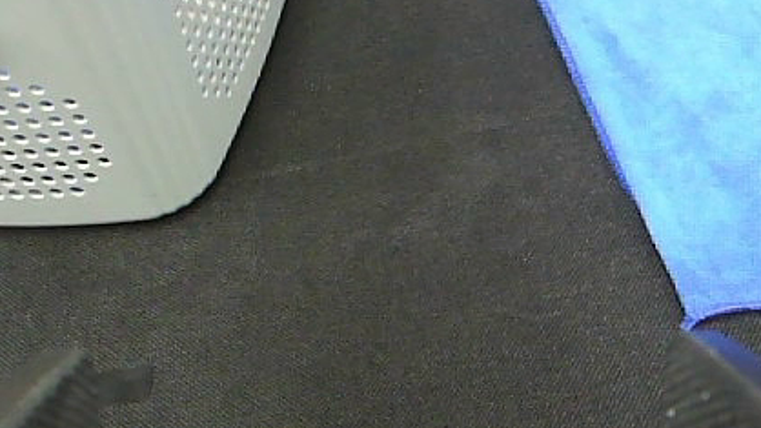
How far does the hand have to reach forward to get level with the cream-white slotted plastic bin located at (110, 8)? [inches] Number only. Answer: 9.7
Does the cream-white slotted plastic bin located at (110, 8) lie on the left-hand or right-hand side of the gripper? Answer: left
